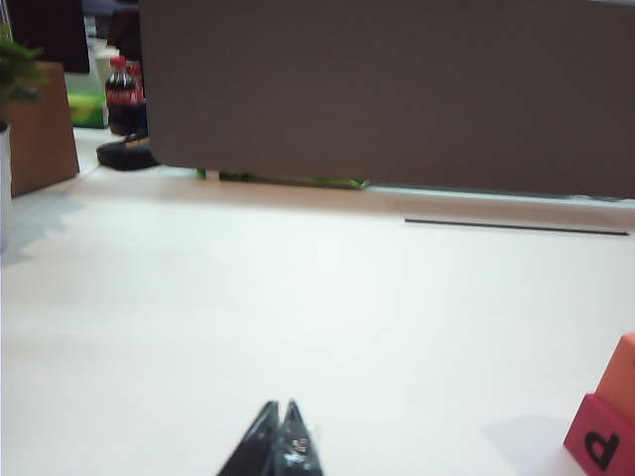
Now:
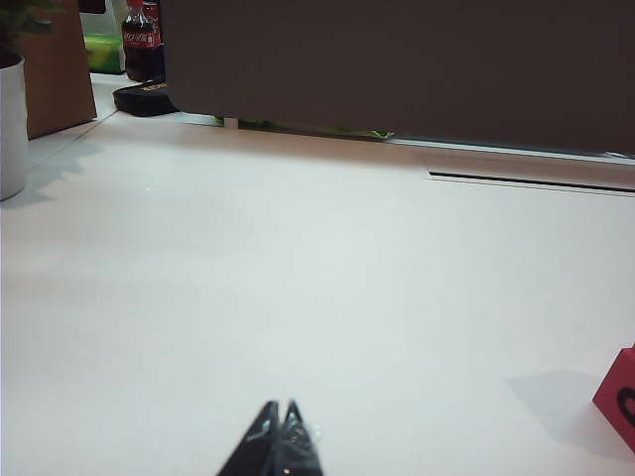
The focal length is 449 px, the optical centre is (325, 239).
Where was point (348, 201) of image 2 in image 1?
[327, 251]
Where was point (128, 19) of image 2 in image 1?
[112, 78]
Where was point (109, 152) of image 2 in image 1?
[92, 208]
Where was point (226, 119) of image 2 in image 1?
[208, 172]
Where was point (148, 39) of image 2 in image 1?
[131, 96]
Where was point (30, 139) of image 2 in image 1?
[13, 198]
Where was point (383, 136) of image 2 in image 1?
[360, 184]
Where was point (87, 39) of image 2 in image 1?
[71, 97]
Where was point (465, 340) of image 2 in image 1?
[441, 388]
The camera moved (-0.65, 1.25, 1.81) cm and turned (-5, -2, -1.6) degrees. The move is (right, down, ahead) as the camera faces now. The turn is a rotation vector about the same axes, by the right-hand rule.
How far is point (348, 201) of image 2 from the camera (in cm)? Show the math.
Match in image 1: (327, 251)
Lens distortion: small
Without the rotation = (327, 251) rotated by (5, 2, 1.6) degrees = (343, 212)
Parallax in y = 212 − 201 = 11 px
Pixels from centre = 212 − 239 = -27 px
Depth = (focal length × move down − pixels from centre × move ahead) / parallax = (449 × 1.25 − (-27) × 1.81) / 11 = (561.25 − (-48.87)) / 11 = 610.12 / 11 = 55.5 cm
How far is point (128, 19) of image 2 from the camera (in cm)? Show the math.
Match in image 1: (112, 78)
Lens distortion: small
Without the rotation = (112, 78) rotated by (5, 2, 1.6) degrees = (129, 29)
Parallax in y = 29 − 19 = 10 px
Pixels from centre = 29 − 239 = -210 px
Depth = (focal length × move down − pixels from centre × move ahead) / parallax = (449 × 1.25 − (-210) × 1.81) / 10 = (561.25 − (-380.1)) / 10 = 941.35 / 10 = 94.1 cm
